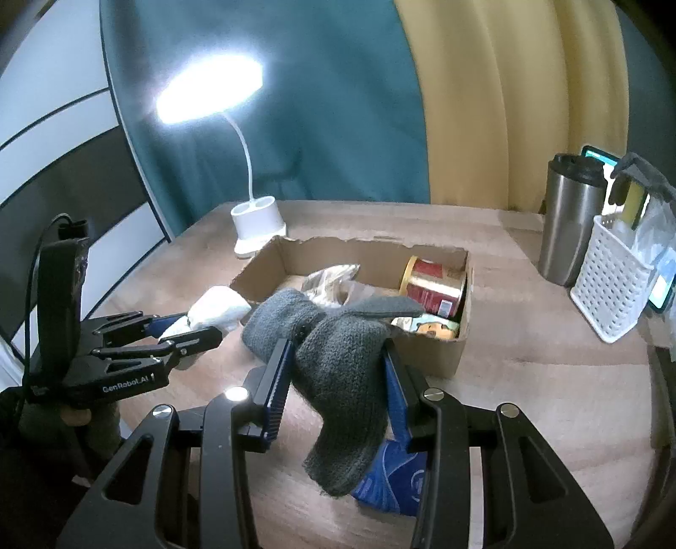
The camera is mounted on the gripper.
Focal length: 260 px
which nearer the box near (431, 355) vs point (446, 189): The box near (431, 355)
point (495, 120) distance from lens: 309 mm
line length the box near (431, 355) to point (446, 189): 377 mm
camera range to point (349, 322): 111 mm
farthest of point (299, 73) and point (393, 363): Point (299, 73)
